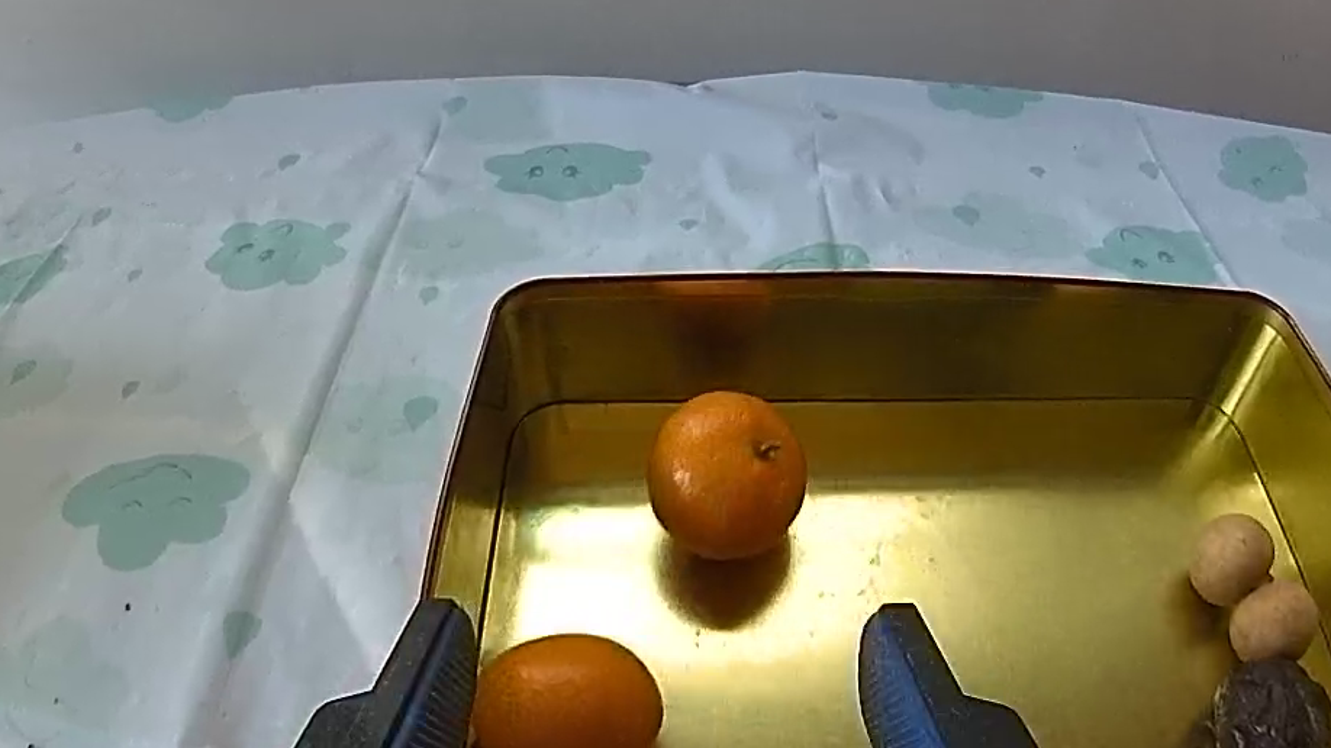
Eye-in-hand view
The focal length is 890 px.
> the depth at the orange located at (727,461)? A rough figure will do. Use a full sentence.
Seen from the camera, the orange located at (727,461) lies at a depth of 8 inches.
